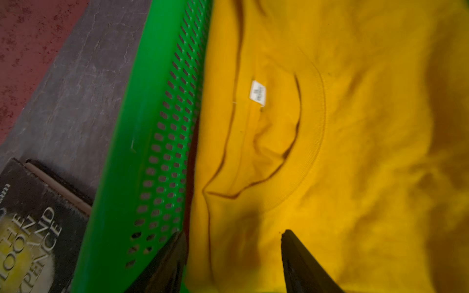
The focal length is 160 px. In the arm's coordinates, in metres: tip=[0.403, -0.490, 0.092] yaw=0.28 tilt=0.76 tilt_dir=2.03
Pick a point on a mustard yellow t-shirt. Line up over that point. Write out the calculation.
Mustard yellow t-shirt: at (355, 127)
Where the gripper would land: (238, 230)
Offset right in the image ~ 0.091 m
Offset up in the image ~ 0.069 m
Image right, in the arm's axes = (cos(yaw), sin(yaw)) = (cos(0.28), sin(0.28)) = (0.961, 0.276)
Image up, in the arm's axes = (-sin(yaw), cos(yaw)) = (-0.276, 0.961)
Move = offset right * image right + offset up * image up = 0.091 * (0.961, 0.276) + 0.069 * (-0.276, 0.961) = (0.068, 0.091) m
Target = tip + move = (0.403, -0.490) + (0.068, 0.091) = (0.471, -0.399) m
Distance to move = sqrt(0.068**2 + 0.091**2) = 0.114 m
Lined up before the move (within 0.02 m)? 0.114 >= 0.02, so no
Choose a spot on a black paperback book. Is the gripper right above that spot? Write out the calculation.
Black paperback book: at (37, 228)
Where the gripper would land: (238, 230)
Offset right in the image ~ -0.226 m
Offset up in the image ~ -0.011 m
Image right, in the arm's axes = (cos(yaw), sin(yaw)) = (cos(0.28), sin(0.28)) = (0.961, 0.276)
Image up, in the arm's axes = (-sin(yaw), cos(yaw)) = (-0.276, 0.961)
Move = offset right * image right + offset up * image up = -0.226 * (0.961, 0.276) + (-0.011) * (-0.276, 0.961) = (-0.214, -0.073) m
Target = tip + move = (0.403, -0.490) + (-0.214, -0.073) = (0.189, -0.563) m
Distance to move = sqrt((-0.214)**2 + (-0.073)**2) = 0.226 m
Lined up (within 0.02 m)? 0.226 >= 0.02, so no
